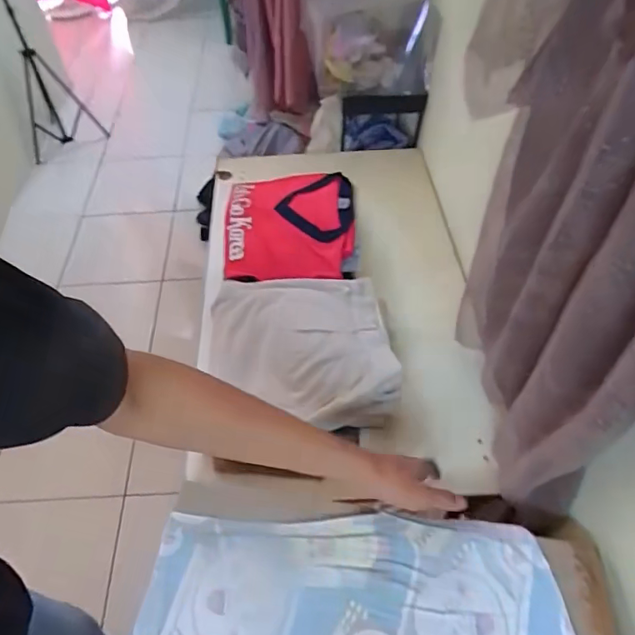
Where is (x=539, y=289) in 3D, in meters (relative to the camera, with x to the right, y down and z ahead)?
(0.249, -0.032, 0.577)

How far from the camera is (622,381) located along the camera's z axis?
0.428 meters

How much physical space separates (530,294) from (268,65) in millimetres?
2173

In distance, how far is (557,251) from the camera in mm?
531

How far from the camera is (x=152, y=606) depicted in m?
0.532

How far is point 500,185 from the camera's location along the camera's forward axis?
63.0 cm

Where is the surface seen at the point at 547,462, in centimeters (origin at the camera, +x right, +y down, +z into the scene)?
(25.5, 16.1, 58.2)

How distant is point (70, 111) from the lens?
2469 millimetres

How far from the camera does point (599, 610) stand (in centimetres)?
54.3

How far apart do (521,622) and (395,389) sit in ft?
0.992

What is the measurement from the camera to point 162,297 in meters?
2.019

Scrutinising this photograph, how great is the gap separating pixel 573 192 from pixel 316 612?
0.487 m

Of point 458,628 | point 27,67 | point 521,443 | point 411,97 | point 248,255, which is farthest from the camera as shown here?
point 27,67

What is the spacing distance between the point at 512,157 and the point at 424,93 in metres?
0.616

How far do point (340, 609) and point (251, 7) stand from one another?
8.136ft

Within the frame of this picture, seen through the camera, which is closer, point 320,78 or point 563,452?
point 563,452

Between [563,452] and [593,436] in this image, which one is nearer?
[593,436]

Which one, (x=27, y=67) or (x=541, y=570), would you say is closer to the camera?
(x=541, y=570)

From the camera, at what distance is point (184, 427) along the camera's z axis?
1.442ft

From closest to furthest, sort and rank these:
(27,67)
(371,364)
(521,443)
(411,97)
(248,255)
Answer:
(521,443) < (371,364) < (248,255) < (411,97) < (27,67)

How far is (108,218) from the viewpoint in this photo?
2.435m

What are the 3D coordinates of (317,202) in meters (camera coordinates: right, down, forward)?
(-0.001, -0.223, 0.961)

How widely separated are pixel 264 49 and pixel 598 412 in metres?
2.345
